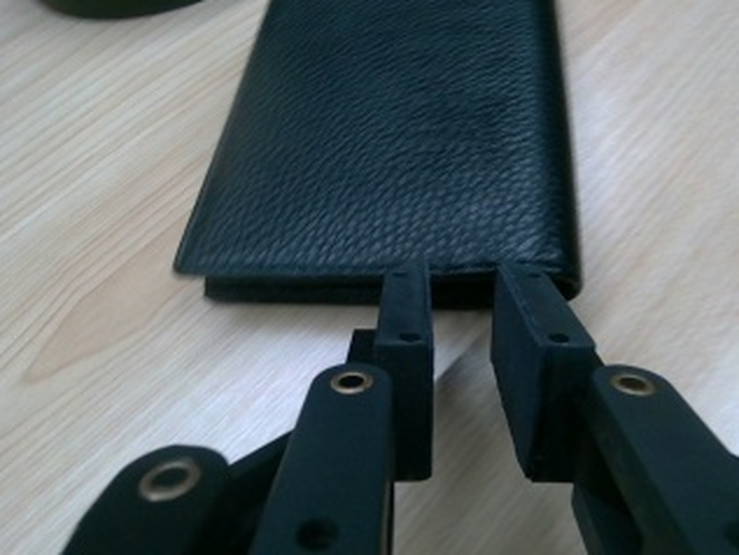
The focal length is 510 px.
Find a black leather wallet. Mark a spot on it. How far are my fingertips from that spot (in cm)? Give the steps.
Where the fingertips would meet: at (456, 309), depth: about 11.4 cm
Black leather wallet: at (392, 155), depth: about 12.1 cm
Ahead = object depth - fingertip depth = 12.1 - 11.4 = 0.7 cm
Right of the fingertips: about -1.4 cm
Down from the fingertips: about -3.6 cm
Total distance = sqrt(ahead^2 + right^2 + down^2) = sqrt(0.7^2 + (-1.4)^2 + (-3.6)^2) = 3.9 cm
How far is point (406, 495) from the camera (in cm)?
10.5
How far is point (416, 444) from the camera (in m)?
0.08
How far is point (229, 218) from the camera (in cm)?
11.9
